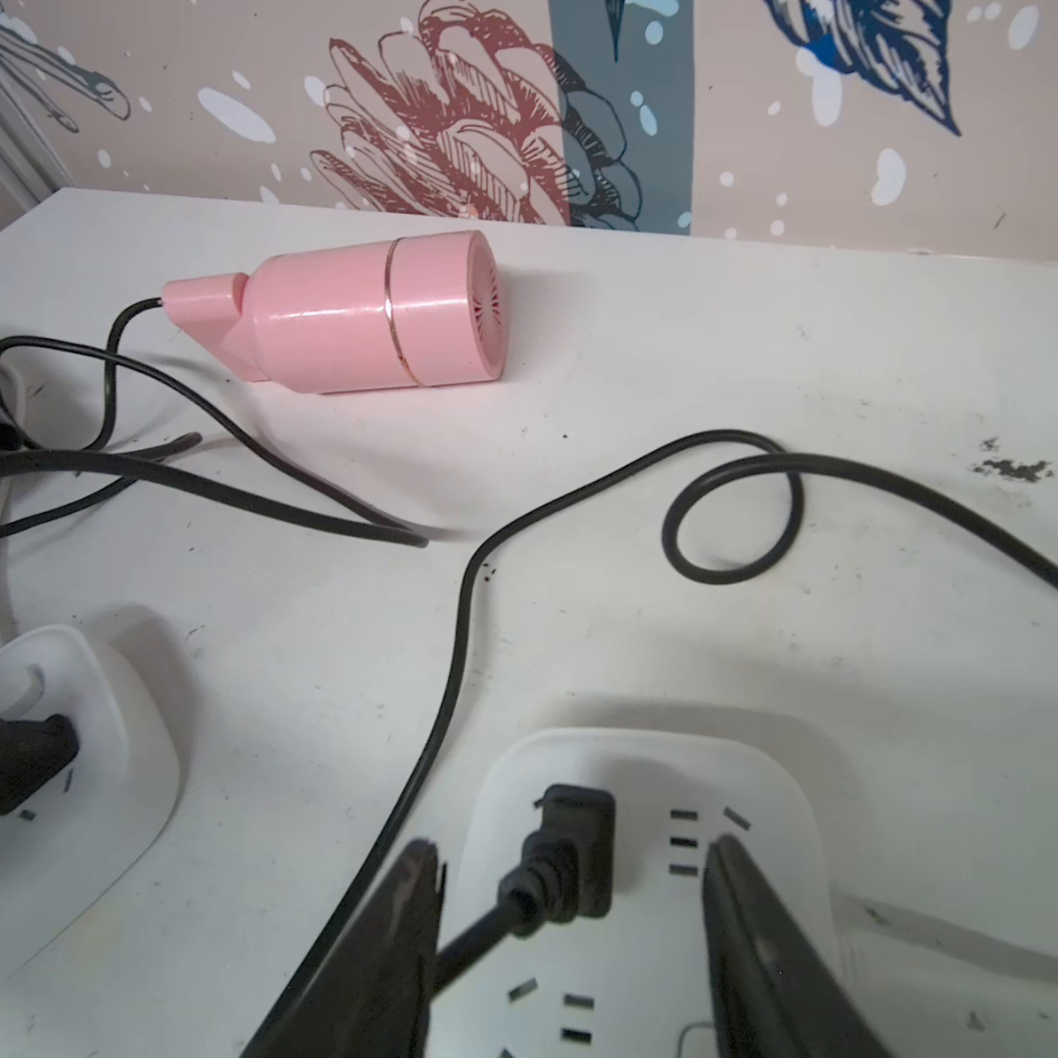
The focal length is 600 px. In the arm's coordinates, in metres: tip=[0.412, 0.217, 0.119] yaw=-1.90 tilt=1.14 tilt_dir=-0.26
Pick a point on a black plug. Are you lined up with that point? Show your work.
Black plug: at (572, 849)
Spot straight below the gripper: (616, 932)
Error right in the image ≈ -0.007 m
Error up in the image ≈ 0.011 m
Image right, in the arm's axes = (cos(yaw), sin(yaw)) = (cos(-1.90), sin(-1.90)) = (-0.323, -0.946)
Image up, in the arm's axes = (-sin(yaw), cos(yaw)) = (0.946, -0.323)
Move = error right × image right + error up × image up = -0.007 × (-0.323, -0.946) + 0.011 × (0.946, -0.323) = (0.013, 0.003) m
Goal = tip + move = (0.412, 0.217) + (0.013, 0.003) = (0.425, 0.220) m
Distance to move = √(0.013² + 0.003²) = 0.013 m
Lined up (within 0.02 m)? 0.013 < 0.02, so yes
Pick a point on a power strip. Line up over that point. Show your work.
Power strip: at (764, 794)
Spot straight below the gripper: (616, 932)
Error right in the image ≈ 0.042 m
Error up in the image ≈ 0.030 m
Image right, in the arm's axes = (cos(yaw), sin(yaw)) = (cos(-1.90), sin(-1.90)) = (-0.323, -0.946)
Image up, in the arm's axes = (-sin(yaw), cos(yaw)) = (0.946, -0.323)
Move = error right × image right + error up × image up = 0.042 × (-0.323, -0.946) + 0.030 × (0.946, -0.323) = (0.015, -0.049) m
Goal = tip + move = (0.412, 0.217) + (0.015, -0.049) = (0.427, 0.168) m
Distance to move = √(0.015² + (-0.049)²) = 0.051 m
Lined up already (within 0.02 m)? 0.051 ≥ 0.02, so no
